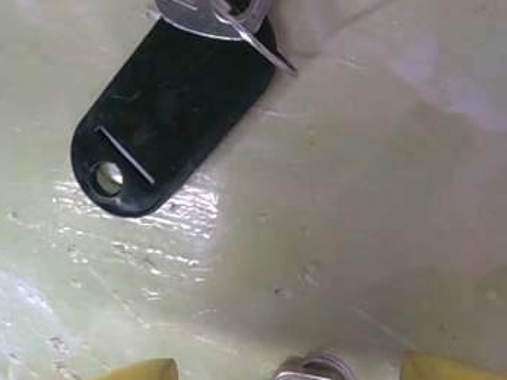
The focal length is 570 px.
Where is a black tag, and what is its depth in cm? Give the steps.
Pixel: (184, 86)
Opposite edges: (114, 78), (208, 153)
Size in the image = sqrt((208 - 114)**2 + (153 - 78)**2) = 120 px
Physical size ~ 2.2 cm
Distance from the camera = focal length * physical size / size in the image = 570 * 2.2 / 120 = 10.4 cm
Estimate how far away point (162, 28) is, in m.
0.097
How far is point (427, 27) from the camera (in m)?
0.089
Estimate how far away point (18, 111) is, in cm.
11.1
